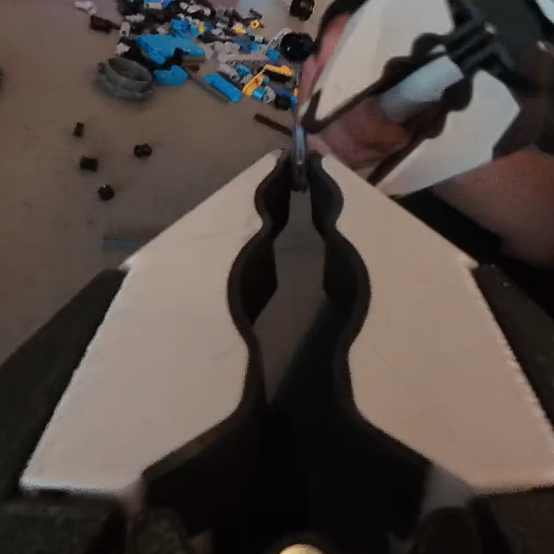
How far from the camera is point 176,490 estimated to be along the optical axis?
7.0 cm

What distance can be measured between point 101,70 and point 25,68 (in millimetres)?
46

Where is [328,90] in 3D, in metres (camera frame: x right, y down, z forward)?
(0.016, -0.058, 0.169)

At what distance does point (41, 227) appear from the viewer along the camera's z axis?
0.870 ft

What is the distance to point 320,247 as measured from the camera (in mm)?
360

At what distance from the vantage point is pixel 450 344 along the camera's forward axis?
0.081m

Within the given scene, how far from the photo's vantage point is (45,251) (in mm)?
256

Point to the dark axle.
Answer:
[298,154]

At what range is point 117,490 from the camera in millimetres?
67

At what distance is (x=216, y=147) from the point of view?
385mm

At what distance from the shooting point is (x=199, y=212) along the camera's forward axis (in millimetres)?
109

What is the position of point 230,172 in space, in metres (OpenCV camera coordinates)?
(-0.031, -0.072, 0.372)
